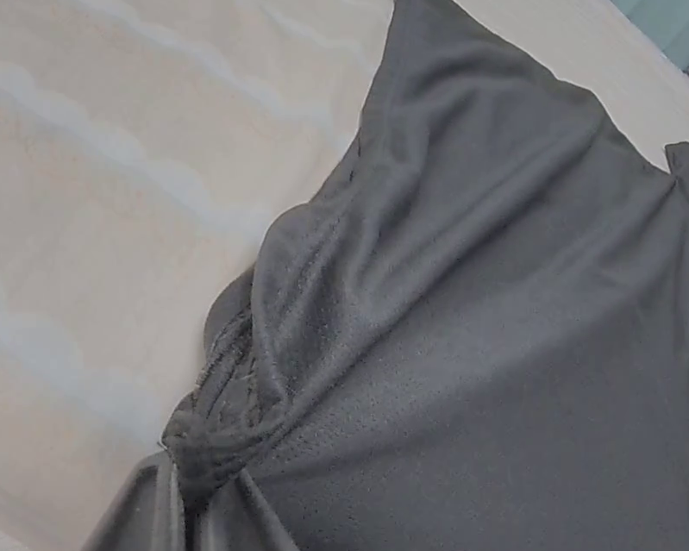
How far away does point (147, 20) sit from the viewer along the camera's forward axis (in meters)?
0.189

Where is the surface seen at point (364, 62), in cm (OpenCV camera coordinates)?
(1.7, -12.6, 25.9)

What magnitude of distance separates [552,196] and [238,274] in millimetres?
202

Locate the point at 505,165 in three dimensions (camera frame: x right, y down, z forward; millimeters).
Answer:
(92, -59, 253)

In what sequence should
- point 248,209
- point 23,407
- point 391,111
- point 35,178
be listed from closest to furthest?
1. point 23,407
2. point 35,178
3. point 248,209
4. point 391,111

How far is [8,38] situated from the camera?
14.1 centimetres

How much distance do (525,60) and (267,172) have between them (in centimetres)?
29.9

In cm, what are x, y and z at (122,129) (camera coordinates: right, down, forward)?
(-8.3, -5.7, 15.2)

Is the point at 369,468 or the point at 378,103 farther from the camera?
the point at 378,103

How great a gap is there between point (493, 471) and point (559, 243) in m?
0.132

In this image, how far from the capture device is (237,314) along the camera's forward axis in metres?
0.140

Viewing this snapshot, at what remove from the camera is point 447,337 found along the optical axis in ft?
0.590

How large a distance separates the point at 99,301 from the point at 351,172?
0.122 meters

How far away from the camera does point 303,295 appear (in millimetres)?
151

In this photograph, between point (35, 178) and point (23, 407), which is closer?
point (23, 407)

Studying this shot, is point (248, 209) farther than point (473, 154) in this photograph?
No

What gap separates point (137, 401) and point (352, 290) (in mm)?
81

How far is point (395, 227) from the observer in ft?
0.625

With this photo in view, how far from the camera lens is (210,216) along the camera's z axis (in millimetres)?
155

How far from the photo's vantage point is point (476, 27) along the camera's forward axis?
0.350m

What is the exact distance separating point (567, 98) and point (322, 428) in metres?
0.373

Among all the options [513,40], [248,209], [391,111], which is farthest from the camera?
[513,40]

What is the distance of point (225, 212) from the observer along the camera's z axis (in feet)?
0.523
